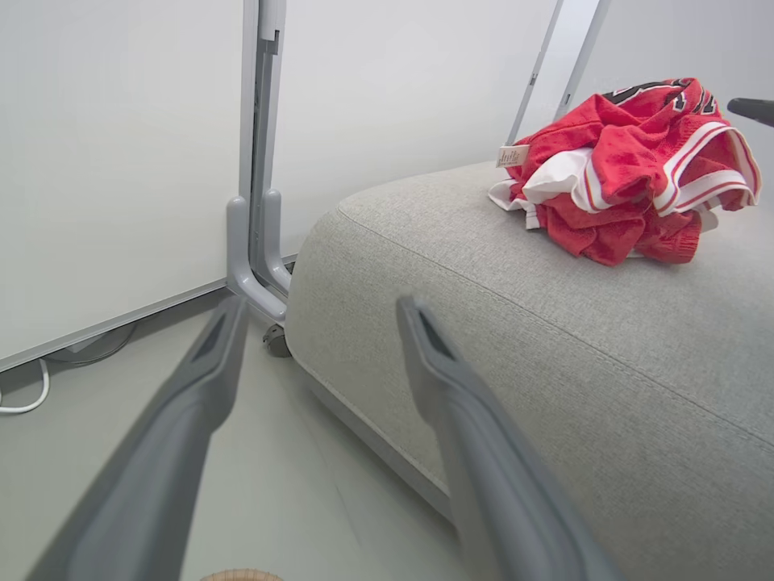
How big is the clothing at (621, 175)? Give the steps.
Physical span ≈ 17.6 cm
Opposite edges: (578, 106), (676, 263)
Span in the image = √((676 − 578)² + (263 − 106)²) = 185 px
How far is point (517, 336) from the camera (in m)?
0.324
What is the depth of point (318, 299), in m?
0.476
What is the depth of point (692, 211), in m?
0.352
